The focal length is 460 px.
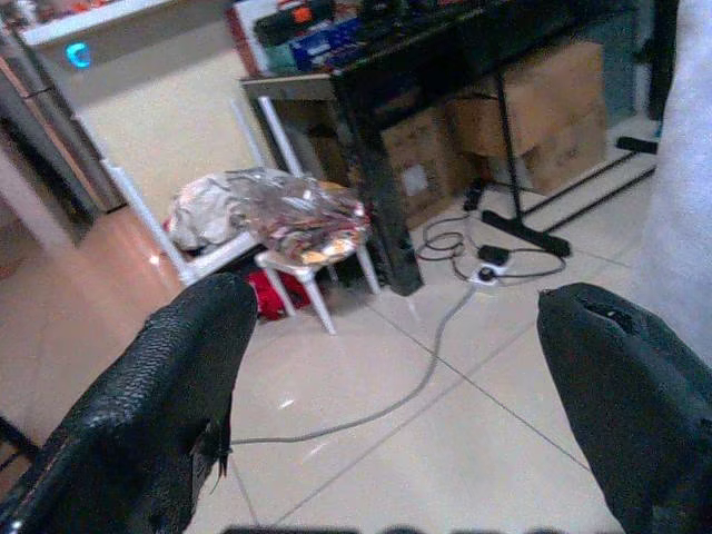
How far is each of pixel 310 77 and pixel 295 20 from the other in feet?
1.249

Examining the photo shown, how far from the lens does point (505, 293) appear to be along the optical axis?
1.215 m

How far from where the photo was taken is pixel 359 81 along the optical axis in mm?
1047

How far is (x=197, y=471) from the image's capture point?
0.071 meters

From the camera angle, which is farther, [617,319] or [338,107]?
[338,107]

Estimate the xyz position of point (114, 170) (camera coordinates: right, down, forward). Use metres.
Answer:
(-0.661, -0.253, 1.204)

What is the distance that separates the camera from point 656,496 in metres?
0.067

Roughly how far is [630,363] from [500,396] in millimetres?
973

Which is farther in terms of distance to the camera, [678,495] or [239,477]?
[239,477]

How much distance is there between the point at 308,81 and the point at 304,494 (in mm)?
935

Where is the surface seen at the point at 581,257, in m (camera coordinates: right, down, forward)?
(0.596, -0.023, 1.236)

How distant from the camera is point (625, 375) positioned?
2.84 inches

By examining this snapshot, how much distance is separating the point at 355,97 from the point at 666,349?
3.505ft

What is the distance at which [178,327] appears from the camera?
0.234 feet

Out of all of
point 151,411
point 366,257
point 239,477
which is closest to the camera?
point 151,411

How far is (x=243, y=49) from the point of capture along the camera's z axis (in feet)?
4.851

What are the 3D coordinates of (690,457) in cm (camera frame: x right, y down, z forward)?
(4.4, 2.6, 6.1)

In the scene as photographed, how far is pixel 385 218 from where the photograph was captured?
47.86 inches

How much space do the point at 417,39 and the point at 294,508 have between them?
1.074m

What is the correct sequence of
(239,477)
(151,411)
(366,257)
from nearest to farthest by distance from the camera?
(151,411), (239,477), (366,257)

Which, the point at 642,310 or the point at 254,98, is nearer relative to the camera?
the point at 642,310

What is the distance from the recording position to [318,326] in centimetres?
134.9

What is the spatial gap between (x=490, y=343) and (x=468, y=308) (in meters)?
0.137
